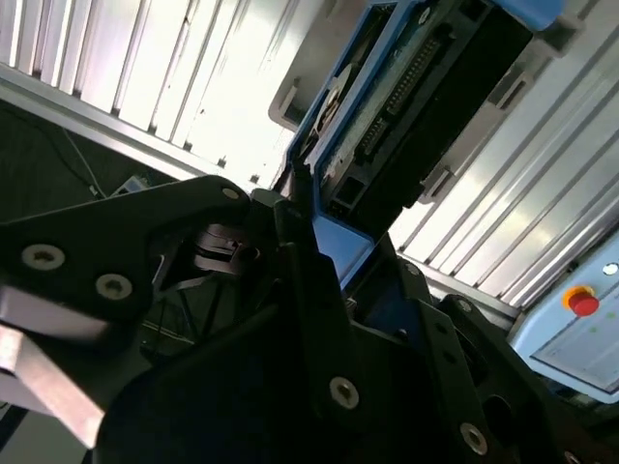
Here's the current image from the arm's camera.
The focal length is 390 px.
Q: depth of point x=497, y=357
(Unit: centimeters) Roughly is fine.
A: 10 centimeters
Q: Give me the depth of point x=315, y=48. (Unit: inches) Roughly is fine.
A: 14 inches
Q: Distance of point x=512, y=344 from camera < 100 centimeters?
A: yep
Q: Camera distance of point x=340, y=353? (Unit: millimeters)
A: 70 millimeters
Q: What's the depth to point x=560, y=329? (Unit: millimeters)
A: 484 millimeters
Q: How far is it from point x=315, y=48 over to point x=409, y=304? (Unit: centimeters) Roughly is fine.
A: 32 centimeters
